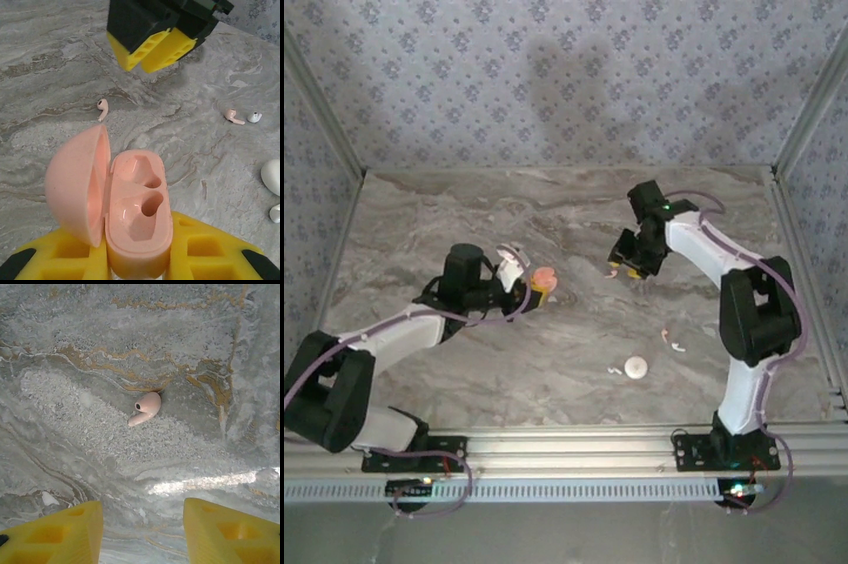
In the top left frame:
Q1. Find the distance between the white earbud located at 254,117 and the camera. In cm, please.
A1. 34.5 centimeters

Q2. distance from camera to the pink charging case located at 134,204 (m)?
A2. 0.069 meters

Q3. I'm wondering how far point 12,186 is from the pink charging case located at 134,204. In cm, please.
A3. 19.2 centimeters

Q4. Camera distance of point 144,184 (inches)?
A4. 3.0 inches

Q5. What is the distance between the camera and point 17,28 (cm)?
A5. 37.1 centimeters

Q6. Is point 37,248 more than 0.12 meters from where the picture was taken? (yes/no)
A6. no

